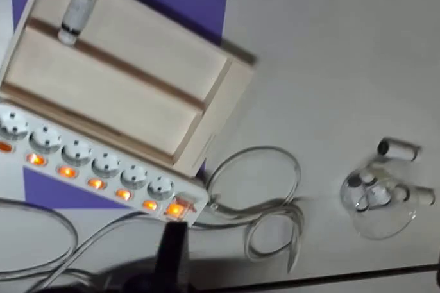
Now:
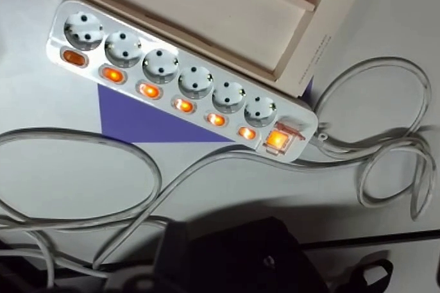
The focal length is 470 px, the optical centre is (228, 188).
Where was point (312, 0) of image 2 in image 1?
[201, 106]
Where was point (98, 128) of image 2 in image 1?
[22, 197]
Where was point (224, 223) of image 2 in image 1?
[132, 274]
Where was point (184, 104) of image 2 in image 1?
[96, 182]
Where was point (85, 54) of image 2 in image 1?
[12, 143]
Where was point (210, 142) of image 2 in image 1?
[120, 209]
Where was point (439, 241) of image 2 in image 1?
[315, 287]
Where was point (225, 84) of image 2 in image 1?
[132, 167]
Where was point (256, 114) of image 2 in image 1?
[158, 189]
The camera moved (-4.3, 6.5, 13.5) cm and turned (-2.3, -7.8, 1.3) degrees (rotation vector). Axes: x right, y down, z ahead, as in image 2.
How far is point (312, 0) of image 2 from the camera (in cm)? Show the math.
In image 1: (201, 106)
Lens distortion: small
Corrected for the turn = (201, 106) rotated by (2.3, 7.8, -1.3) degrees = (263, 86)
Disparity in y = 86 - 0 = 86 px
Pixels from centre = 86 - 188 = -102 px
Depth = (focal length · move down - pixels from centre · move ahead) / disparity = (470 · 6.5 - (-102) · 13.5) / 86 = (3055 - (-1377)) / 86 = 4432 / 86 = 51.5 cm
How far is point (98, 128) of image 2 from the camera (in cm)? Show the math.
In image 1: (22, 197)
Lens distortion: small
Corrected for the turn = (22, 197) rotated by (2.3, 7.8, -1.3) degrees = (94, 182)
Disparity in y = 182 - 128 = 54 px
Pixels from centre = 182 - 188 = -6 px
Depth = (focal length · move down - pixels from centre · move ahead) / disparity = (470 · 6.5 - (-6) · 13.5) / 54 = (3055 - (-81)) / 54 = 3136 / 54 = 58.1 cm
